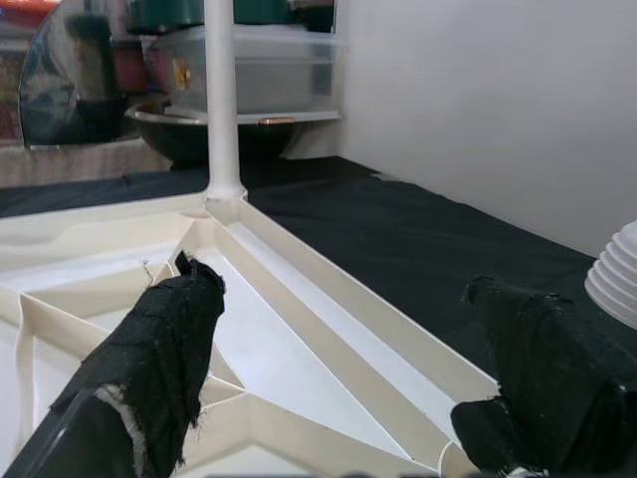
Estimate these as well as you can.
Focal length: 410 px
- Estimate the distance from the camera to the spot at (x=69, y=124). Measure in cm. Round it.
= 87
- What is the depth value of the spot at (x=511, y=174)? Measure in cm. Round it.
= 57
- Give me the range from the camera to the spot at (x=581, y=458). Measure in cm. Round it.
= 7
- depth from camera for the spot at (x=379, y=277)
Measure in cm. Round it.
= 39
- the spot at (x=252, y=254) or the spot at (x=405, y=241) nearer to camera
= spot at (x=252, y=254)
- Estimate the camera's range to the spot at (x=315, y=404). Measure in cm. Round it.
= 23
